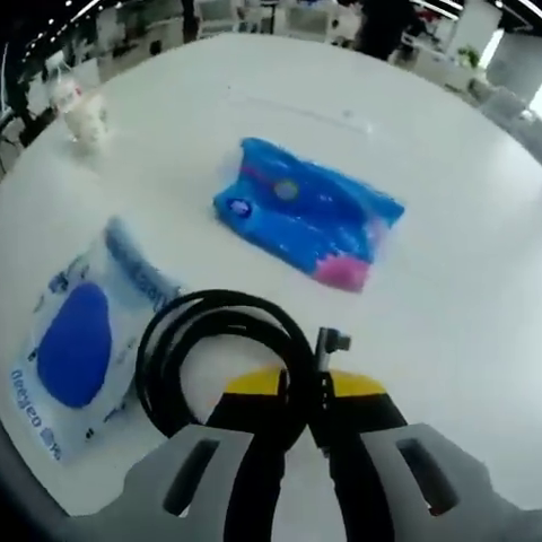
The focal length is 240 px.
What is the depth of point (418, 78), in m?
0.52
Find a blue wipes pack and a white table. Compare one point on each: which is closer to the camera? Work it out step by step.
Blue wipes pack: at (306, 210), depth ≈ 17.5 cm
White table: at (481, 260), depth ≈ 20.6 cm
Compare the depths: 17.5 < 20.6
Closer to the camera: blue wipes pack
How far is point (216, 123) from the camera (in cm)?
24.1
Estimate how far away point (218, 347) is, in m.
0.14
